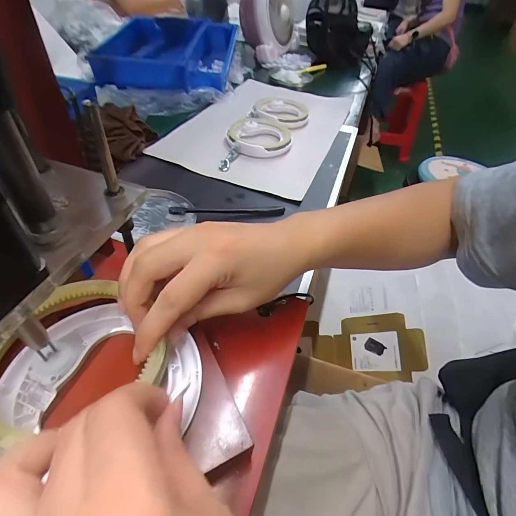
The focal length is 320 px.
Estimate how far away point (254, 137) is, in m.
0.640
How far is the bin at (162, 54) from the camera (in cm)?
76.2
